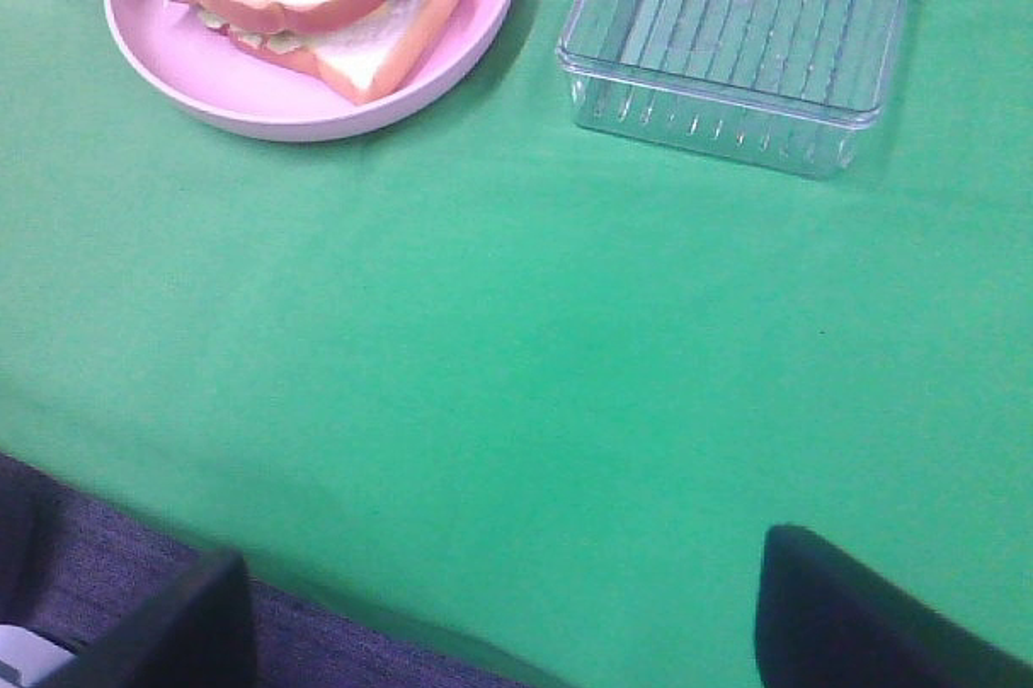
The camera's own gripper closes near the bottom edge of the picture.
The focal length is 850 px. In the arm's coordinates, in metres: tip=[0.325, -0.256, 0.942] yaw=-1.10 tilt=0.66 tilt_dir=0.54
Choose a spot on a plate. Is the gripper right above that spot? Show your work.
Plate: pixel (244, 94)
Spot straight below the gripper: (517, 645)
Offset right in the image ≈ -0.131 m
Offset up in the image ≈ 0.259 m
Image right, in the arm's axes = (cos(yaw), sin(yaw)) = (cos(-1.10), sin(-1.10)) = (0.454, -0.891)
Image up, in the arm's axes = (-sin(yaw), cos(yaw)) = (0.891, 0.454)
Move = offset right × image right + offset up × image up = -0.131 × (0.454, -0.891) + 0.259 × (0.891, 0.454) = (0.171, 0.234) m
Target = tip + move = (0.325, -0.256) + (0.171, 0.234) = (0.496, -0.022) m
Length of the move = √(0.171² + 0.234²) = 0.290 m
Lined up (within 0.02 m)? 0.290 ≥ 0.02, so no
